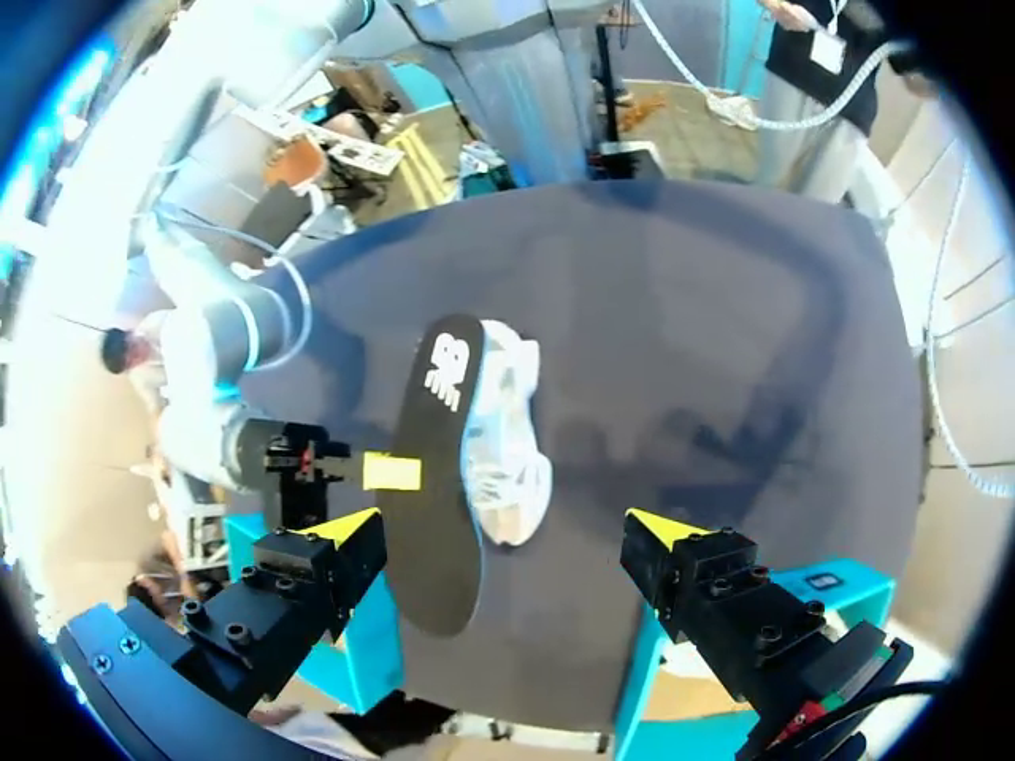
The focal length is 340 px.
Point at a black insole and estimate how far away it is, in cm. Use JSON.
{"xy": [435, 547], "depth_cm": 22.4}
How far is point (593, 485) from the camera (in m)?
0.42
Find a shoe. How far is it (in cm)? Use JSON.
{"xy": [509, 476], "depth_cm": 36.3}
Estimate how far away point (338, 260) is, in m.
0.64
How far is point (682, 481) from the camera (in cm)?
38.8
